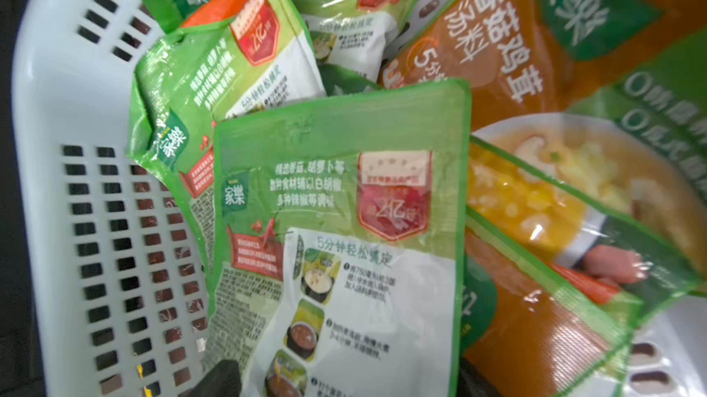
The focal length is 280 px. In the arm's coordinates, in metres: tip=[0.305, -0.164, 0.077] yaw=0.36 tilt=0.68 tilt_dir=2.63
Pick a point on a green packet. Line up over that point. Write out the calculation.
Green packet: at (338, 278)
Spot straight below the gripper: (341, 370)
Gap right in the picture ≈ 0.003 m
Gap up in the picture ≈ 0.031 m
Picture right, in the arm's axes = (cos(yaw), sin(yaw)) = (cos(0.36), sin(0.36)) = (0.936, 0.352)
Picture up, in the arm's axes = (-sin(yaw), cos(yaw)) = (-0.352, 0.936)
Move = gap right · picture right + gap up · picture up = 0.003 · (0.936, 0.352) + 0.031 · (-0.352, 0.936) = (-0.008, 0.030) m
Target = tip + move = (0.305, -0.164) + (-0.008, 0.030) = (0.297, -0.134) m
Distance to move = √((-0.008)² + 0.030²) = 0.031 m
Lined up before the move (within 0.02 m)? 0.031 ≥ 0.02, so no
